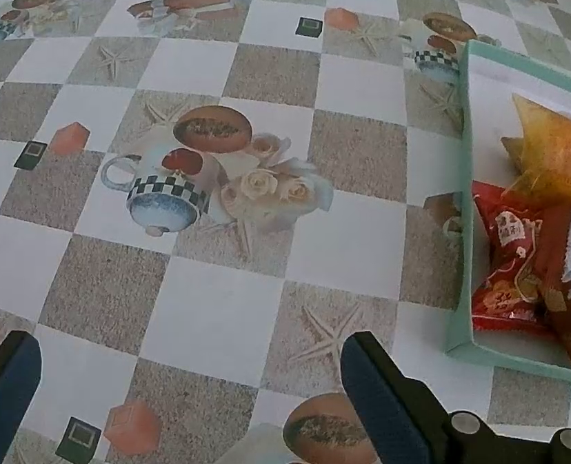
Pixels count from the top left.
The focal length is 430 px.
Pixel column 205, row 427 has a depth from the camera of 19.5 centimeters.
